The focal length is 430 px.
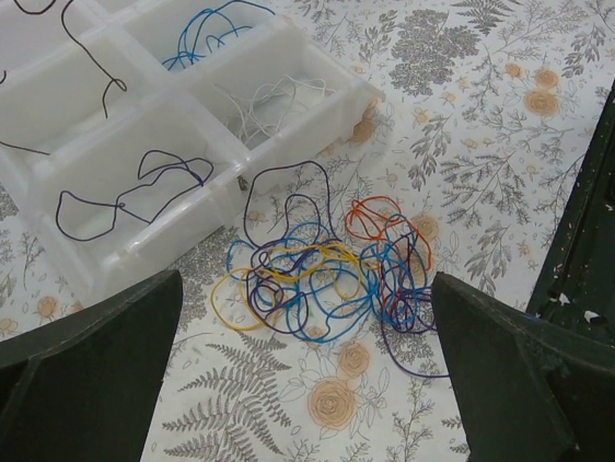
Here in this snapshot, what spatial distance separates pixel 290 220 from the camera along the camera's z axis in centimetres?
43.3

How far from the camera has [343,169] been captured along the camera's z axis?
45.8 cm

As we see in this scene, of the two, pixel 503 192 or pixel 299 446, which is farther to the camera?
pixel 503 192

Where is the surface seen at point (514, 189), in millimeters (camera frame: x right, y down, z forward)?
(215, -43, 442)

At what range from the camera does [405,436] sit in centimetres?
34.5

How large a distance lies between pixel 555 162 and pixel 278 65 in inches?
12.53

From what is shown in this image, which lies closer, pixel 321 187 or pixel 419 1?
pixel 321 187

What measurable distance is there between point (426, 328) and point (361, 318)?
5.8 centimetres

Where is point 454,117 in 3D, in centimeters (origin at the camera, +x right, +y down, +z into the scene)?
(16.7, -12.9, 48.5)

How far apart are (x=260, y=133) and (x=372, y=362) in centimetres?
26.7

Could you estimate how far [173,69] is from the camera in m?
0.524

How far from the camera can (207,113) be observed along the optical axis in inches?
15.62

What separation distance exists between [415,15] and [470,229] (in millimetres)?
313

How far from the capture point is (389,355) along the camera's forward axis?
0.373 m

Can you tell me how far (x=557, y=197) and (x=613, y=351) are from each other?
41.1 cm

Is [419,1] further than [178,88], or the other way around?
[419,1]

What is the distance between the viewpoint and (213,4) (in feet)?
1.666

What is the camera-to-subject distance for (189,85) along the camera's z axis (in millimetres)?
412

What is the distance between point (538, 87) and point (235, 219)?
1.270 ft

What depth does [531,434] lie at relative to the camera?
0.274 ft

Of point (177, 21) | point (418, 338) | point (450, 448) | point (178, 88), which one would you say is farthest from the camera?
point (177, 21)

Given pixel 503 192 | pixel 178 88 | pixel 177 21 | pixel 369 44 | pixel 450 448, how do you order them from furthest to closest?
1. pixel 369 44
2. pixel 177 21
3. pixel 503 192
4. pixel 178 88
5. pixel 450 448

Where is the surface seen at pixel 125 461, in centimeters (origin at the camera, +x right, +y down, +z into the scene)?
(-4.5, 5.7, 10.6)
